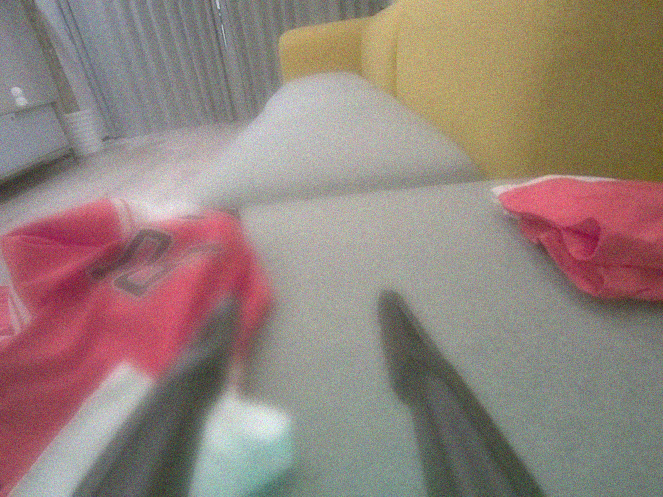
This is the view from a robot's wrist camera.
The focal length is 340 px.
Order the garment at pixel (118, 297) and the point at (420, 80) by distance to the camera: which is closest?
the garment at pixel (118, 297)
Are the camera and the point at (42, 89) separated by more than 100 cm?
yep
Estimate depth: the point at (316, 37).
247.2 cm
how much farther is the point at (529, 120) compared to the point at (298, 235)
21.3 cm
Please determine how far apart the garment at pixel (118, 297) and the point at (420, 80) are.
113.0 cm
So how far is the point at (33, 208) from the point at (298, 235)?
224.7 cm
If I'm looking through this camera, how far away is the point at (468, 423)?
6.3 cm
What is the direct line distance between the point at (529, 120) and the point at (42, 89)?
365.4 cm
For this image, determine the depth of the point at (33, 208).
181.3 cm
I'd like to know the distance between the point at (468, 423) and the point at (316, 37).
284.1 cm
